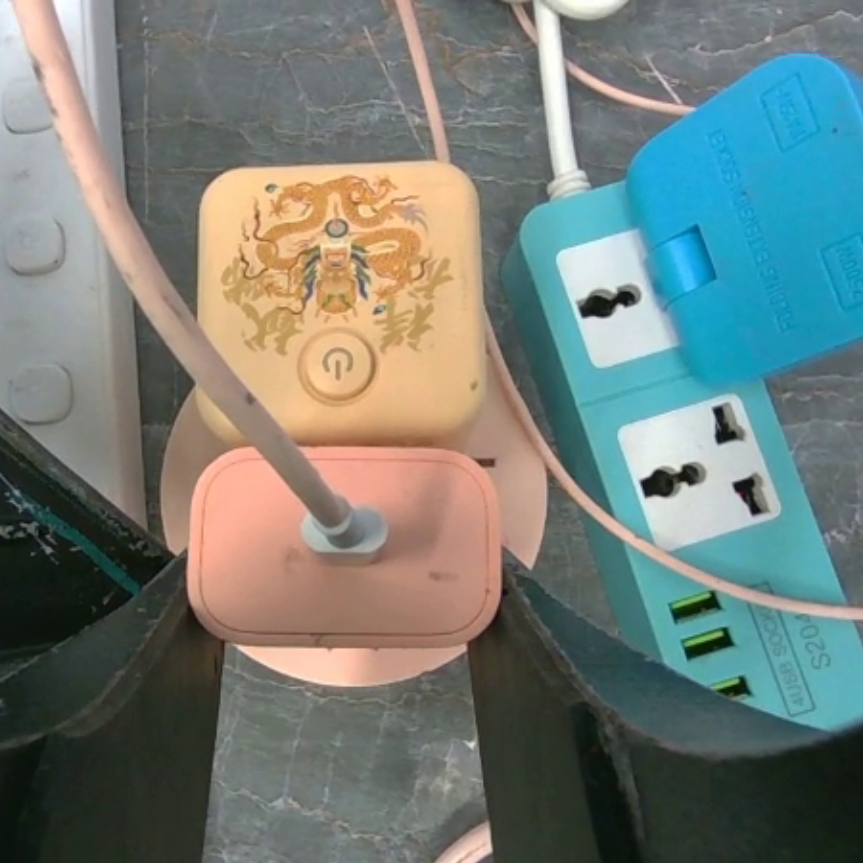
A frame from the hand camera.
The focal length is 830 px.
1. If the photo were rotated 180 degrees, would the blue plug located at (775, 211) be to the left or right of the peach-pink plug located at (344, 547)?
left
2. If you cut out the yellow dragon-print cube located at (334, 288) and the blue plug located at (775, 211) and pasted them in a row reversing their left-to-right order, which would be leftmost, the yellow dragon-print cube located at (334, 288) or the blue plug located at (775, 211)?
the blue plug
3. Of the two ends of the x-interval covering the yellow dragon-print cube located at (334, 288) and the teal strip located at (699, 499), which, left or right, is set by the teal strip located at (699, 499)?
right
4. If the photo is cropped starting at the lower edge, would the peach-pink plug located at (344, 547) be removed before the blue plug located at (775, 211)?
yes
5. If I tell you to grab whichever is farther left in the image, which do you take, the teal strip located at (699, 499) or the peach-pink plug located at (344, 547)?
the peach-pink plug
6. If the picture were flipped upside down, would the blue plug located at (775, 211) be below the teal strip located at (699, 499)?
yes
